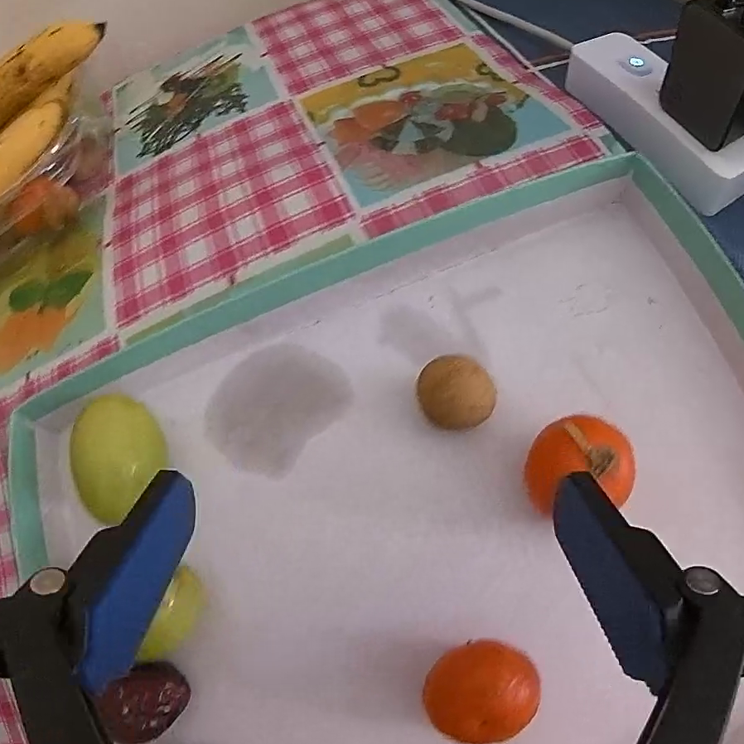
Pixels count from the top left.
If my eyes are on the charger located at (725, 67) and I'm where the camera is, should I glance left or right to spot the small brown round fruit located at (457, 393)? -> left
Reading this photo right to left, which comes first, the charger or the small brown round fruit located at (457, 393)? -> the charger
